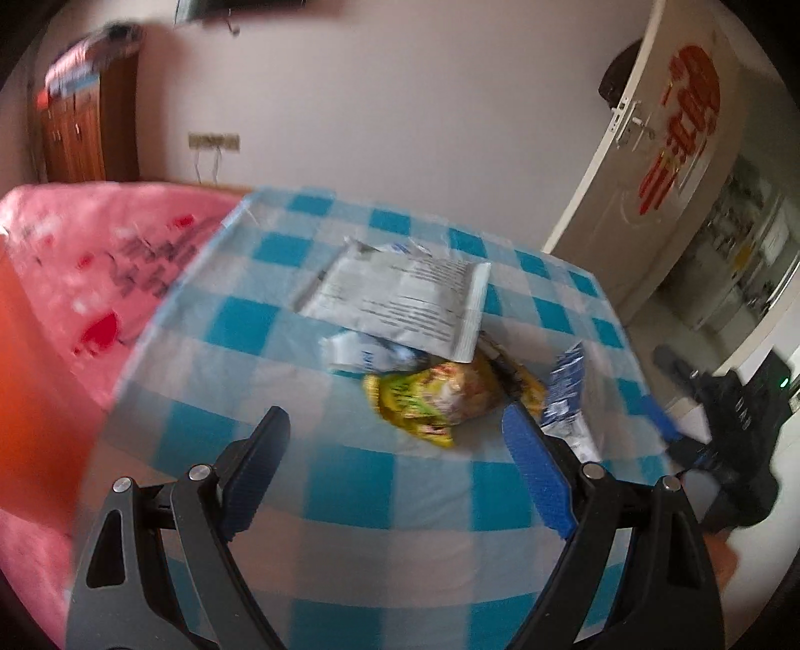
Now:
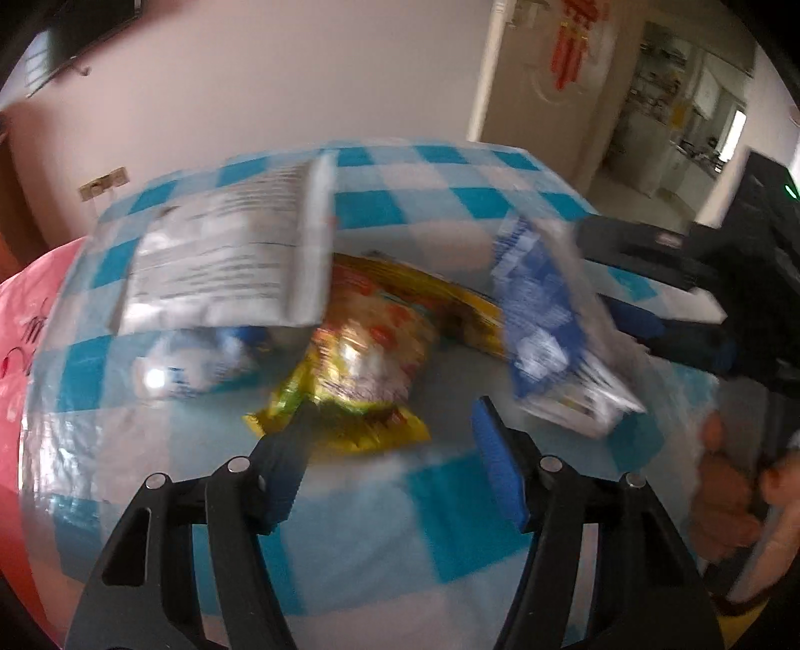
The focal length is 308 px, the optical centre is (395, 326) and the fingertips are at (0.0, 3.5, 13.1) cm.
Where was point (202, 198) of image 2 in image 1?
[402, 257]
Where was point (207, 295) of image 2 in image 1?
[403, 324]
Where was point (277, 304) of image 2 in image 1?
[448, 347]
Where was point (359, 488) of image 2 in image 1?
[444, 461]
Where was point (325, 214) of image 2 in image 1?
[480, 305]
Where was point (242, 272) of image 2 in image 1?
[430, 320]
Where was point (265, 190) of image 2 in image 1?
[448, 274]
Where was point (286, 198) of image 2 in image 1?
[459, 285]
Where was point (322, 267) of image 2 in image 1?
[474, 336]
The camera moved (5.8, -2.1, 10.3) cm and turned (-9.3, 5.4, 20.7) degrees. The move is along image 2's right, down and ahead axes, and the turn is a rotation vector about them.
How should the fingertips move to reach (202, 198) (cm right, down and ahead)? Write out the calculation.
Same point in image 1: (402, 257)
Lens distortion: too large to triangulate
Depth ≈ 13.3 cm
Right of the camera ≈ -10.6 cm
Down from the camera ≈ -7.0 cm
From the fingertips = (right, down, depth) - fingertips = (-10.6, -7.0, 13.3) - (0.0, 3.5, 13.1) = (-10.6, -10.5, 0.2) cm
Between the fingers? no
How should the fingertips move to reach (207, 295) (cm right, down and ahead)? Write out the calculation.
Same point in image 1: (403, 324)
Lens distortion: too large to triangulate
Depth ≈ 11.1 cm
Right of the camera ≈ -7.9 cm
Down from the camera ≈ -1.3 cm
From the fingertips = (right, down, depth) - fingertips = (-7.9, -1.3, 11.1) - (0.0, 3.5, 13.1) = (-7.9, -4.8, -2.0) cm
Between the fingers? no
